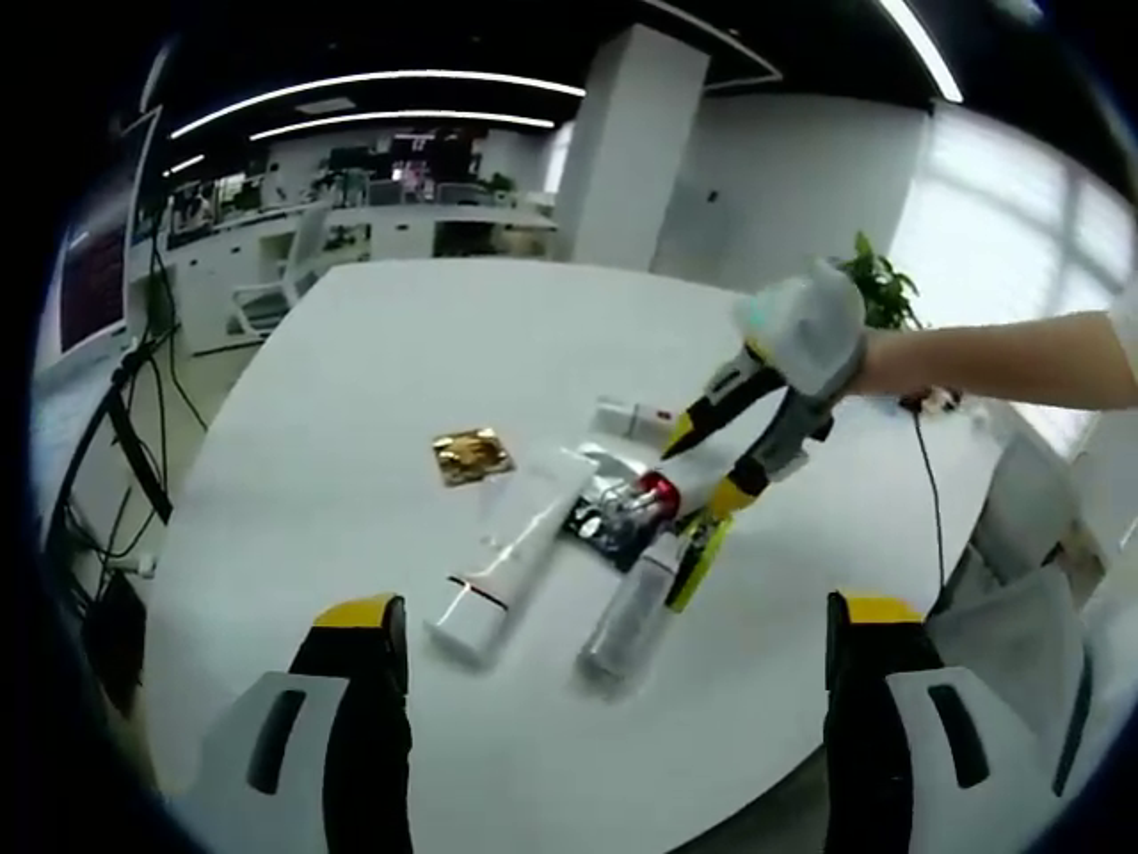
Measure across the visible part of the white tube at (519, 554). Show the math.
True span ≈ 4.0 cm
Endpoints: (484, 534), (540, 566)
Span in pixels = √((540 - 484)² + (566 - 534)²) = 64 px
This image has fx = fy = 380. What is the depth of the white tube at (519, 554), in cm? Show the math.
Distance = focal length × true span / span in pixels = 380 × 4.0 / 64 = 23.8 cm
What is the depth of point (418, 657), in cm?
17.3
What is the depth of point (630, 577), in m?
0.23
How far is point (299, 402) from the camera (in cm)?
31.3
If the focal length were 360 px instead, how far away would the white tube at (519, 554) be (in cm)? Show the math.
Distance = focal length × true span / span in pixels = 360 × 4.0 / 64 = 22.5 cm
